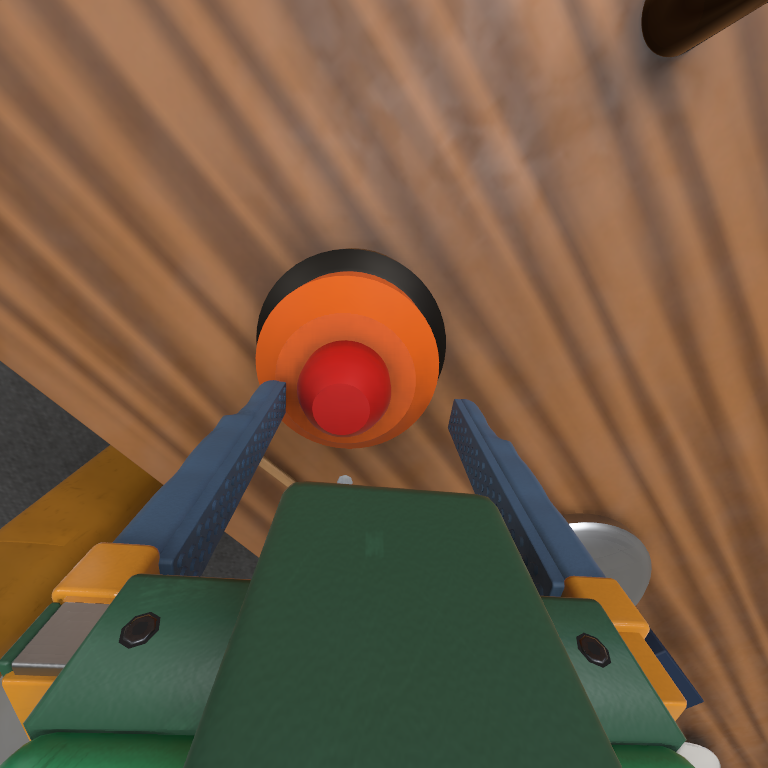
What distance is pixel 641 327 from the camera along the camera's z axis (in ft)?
0.89

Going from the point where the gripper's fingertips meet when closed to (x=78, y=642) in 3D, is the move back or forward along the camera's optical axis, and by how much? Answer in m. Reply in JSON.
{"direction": "back", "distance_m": 0.115}

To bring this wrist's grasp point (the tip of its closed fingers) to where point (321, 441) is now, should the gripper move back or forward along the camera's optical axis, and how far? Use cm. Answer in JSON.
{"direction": "forward", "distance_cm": 2.9}

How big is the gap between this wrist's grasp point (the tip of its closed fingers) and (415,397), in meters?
0.03

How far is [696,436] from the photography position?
0.31 m

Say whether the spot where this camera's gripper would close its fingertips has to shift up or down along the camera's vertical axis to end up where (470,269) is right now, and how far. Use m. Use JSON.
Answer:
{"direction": "up", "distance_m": 0.095}

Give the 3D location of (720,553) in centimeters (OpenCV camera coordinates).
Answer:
(36.6, 18.5, 37.1)

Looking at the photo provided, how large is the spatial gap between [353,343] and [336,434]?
43mm

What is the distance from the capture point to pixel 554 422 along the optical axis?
30.2 cm

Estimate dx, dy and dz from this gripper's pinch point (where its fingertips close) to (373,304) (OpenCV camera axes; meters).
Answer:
(0.002, -0.049, -0.004)

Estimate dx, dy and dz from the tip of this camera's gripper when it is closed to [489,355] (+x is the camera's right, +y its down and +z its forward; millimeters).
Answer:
(93, -34, 108)

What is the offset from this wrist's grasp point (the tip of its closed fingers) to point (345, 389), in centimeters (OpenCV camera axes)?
(-0.9, -0.8, -2.9)

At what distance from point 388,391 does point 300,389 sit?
0.04 meters

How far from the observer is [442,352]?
225mm

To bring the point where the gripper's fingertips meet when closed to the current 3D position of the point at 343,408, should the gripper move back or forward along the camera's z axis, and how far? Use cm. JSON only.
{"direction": "back", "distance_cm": 2.6}

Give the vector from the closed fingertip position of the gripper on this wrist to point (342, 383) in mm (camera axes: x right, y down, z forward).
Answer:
(-10, -11, -30)

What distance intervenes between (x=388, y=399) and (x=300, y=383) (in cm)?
4.0

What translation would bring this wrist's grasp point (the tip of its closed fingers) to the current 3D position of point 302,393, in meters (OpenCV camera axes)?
(-0.028, -0.006, -0.020)

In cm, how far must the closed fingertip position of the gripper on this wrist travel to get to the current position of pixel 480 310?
14.1

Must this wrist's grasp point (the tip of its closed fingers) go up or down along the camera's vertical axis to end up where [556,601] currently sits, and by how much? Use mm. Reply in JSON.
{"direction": "down", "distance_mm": 28}
